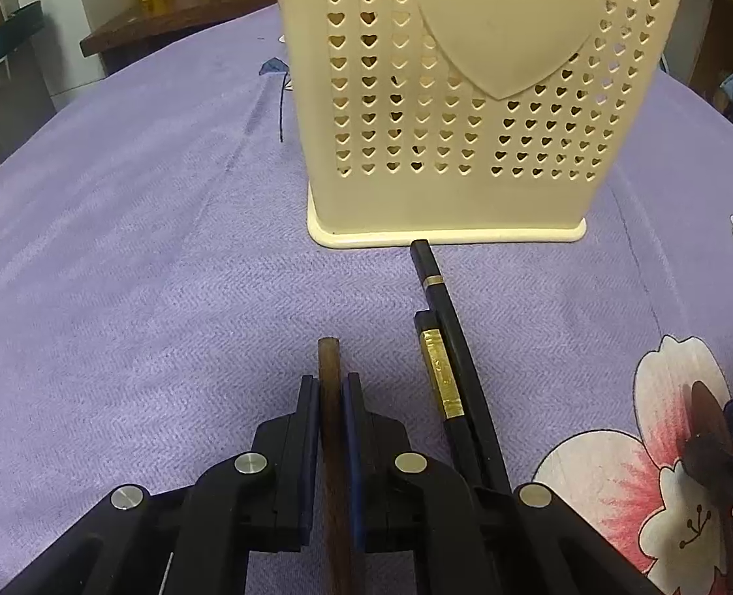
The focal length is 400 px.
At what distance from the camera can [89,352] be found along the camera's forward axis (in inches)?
5.23

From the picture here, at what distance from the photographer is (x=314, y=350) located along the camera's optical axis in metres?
0.138

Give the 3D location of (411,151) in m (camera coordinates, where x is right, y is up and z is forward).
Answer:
(0.016, 0.051, 0.132)

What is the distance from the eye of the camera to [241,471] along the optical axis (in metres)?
0.070

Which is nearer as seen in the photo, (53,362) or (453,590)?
(453,590)

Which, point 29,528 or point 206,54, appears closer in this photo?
point 29,528

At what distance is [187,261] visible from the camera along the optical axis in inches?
6.30

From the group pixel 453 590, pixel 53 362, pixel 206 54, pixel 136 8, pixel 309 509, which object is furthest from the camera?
pixel 136 8

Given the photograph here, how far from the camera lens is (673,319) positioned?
146mm

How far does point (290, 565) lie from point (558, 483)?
0.087 meters

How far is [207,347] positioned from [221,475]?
7.7cm

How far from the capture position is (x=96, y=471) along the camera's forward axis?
0.106 m

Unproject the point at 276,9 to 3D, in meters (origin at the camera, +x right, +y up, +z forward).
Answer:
(-0.099, 0.342, 0.377)

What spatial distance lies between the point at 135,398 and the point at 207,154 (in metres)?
0.143

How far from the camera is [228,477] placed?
0.223ft

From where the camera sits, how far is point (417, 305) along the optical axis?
0.491ft

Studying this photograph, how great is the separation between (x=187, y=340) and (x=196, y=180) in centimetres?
9.8

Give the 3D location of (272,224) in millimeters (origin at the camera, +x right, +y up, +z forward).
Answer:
(-41, 32, 172)

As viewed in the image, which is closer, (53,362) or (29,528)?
(29,528)

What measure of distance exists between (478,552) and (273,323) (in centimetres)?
11.0

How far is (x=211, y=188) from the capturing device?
187 millimetres

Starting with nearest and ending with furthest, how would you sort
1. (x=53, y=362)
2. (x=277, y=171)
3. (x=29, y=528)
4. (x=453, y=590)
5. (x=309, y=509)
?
(x=453, y=590)
(x=309, y=509)
(x=29, y=528)
(x=53, y=362)
(x=277, y=171)

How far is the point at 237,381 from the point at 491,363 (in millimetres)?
89
